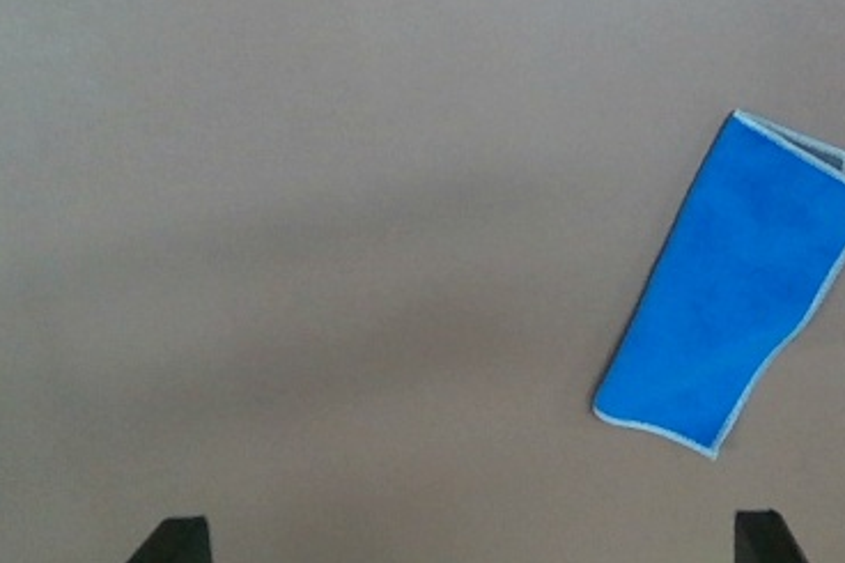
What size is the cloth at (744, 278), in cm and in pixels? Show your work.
Real size: about 24.6 cm
Edge pixels: (671, 438), (808, 139)
Size in pixels = sqrt((808 - 671)^2 + (438 - 139)^2) = 329 px
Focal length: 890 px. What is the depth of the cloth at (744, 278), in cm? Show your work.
Depth = focal length * real size / size in pixels = 890 * 24.6 / 329 = 66.5 cm
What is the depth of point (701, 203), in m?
0.640
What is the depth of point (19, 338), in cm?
67.3
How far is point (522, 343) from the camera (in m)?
0.671
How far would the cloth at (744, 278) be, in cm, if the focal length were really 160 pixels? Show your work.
Depth = focal length * real size / size in pixels = 160 * 24.6 / 329 = 12.0 cm
